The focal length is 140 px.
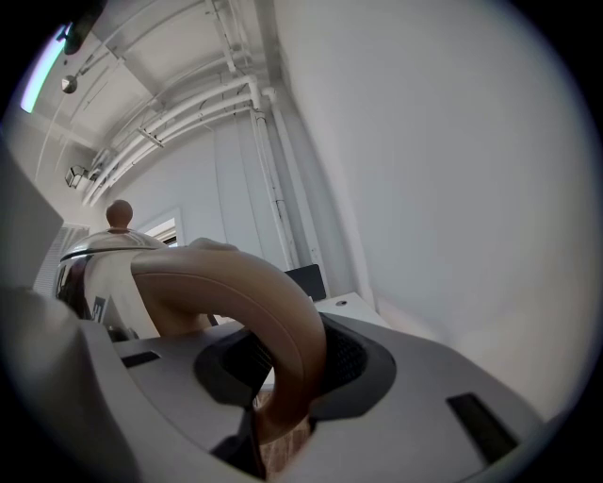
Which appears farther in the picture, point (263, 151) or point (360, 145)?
point (263, 151)

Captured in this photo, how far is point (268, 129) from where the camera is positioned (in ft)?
4.10

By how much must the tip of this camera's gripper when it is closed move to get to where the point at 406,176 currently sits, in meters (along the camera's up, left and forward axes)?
(0.272, -0.354, 0.269)

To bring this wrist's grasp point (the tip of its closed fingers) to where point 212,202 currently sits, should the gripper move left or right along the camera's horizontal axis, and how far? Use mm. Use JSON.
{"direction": "left", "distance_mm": 835}

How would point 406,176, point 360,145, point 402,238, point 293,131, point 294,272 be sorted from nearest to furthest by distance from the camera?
point 406,176 < point 402,238 < point 360,145 < point 294,272 < point 293,131

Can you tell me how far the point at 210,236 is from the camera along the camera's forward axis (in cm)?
121.2

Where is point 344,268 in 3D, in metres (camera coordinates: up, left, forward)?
(-0.209, -0.383, 1.186)

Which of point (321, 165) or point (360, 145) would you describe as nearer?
point (360, 145)

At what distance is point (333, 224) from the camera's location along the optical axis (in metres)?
1.20

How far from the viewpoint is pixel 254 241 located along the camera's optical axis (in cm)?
120.3

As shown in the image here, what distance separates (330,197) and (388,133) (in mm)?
827

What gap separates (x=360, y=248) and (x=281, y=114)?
156.1 centimetres

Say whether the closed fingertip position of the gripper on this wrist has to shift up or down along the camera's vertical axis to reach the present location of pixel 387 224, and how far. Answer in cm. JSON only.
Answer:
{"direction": "up", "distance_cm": 13.5}

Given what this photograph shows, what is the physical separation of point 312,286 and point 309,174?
3.184ft

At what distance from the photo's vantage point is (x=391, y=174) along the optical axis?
0.44 m

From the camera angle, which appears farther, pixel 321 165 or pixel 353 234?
pixel 321 165

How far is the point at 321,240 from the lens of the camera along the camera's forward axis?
1199mm

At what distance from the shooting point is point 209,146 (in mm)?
1248

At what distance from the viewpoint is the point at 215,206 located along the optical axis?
1.22 meters

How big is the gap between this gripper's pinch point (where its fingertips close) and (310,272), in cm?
79.9

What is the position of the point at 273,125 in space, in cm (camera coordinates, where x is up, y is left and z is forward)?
(125.8, 27.8, 125.3)

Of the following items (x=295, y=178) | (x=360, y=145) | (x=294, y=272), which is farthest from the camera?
(x=295, y=178)

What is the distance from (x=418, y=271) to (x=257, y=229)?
1138 mm

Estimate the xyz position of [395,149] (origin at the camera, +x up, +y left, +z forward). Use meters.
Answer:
(0.317, -0.320, 0.374)

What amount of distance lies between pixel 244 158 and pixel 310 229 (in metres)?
0.97

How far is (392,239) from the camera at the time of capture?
549mm

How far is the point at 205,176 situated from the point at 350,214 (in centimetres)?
143.5
